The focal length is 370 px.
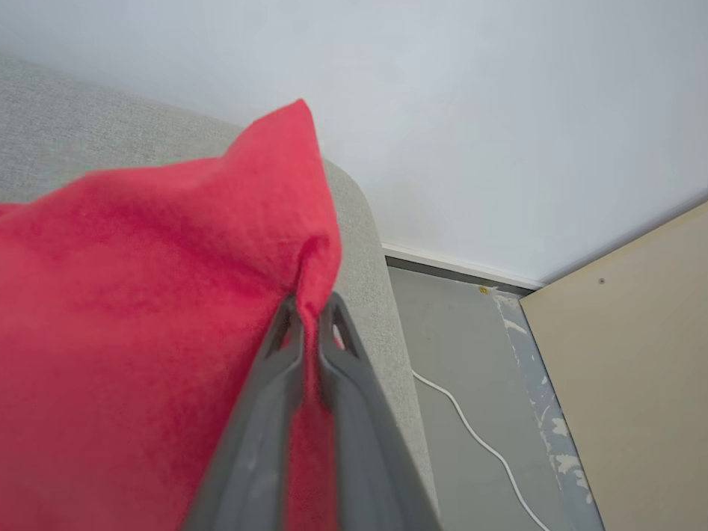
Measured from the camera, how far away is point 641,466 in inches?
28.39

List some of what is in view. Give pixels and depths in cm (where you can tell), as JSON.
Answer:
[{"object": "grey floor", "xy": [466, 355], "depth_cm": 88.0}, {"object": "beige panel", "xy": [684, 355], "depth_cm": 70.9}, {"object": "white cable", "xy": [499, 457]}, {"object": "garment", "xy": [71, 332]}]

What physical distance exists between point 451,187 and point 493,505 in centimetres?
57.9

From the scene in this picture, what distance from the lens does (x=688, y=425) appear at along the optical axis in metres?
0.681

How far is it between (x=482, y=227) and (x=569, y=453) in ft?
1.848

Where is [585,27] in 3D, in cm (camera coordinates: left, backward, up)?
(-27.7, -46.8, 28.6)

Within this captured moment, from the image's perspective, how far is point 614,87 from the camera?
53.6 cm

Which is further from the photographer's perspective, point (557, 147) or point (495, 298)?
point (495, 298)

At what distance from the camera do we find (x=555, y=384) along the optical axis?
92.1 cm

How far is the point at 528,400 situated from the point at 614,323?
0.837ft

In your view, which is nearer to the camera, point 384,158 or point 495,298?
point 384,158

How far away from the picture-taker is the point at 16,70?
0.843ft

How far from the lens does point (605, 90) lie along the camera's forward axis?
0.539 m

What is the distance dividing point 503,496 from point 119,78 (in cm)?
89.8

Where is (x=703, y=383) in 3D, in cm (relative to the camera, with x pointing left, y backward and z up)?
(-64.2, -67.6, -21.6)

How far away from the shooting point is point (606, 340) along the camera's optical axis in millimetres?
838

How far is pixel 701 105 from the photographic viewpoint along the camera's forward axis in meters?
0.567

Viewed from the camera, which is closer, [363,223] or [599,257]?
[363,223]
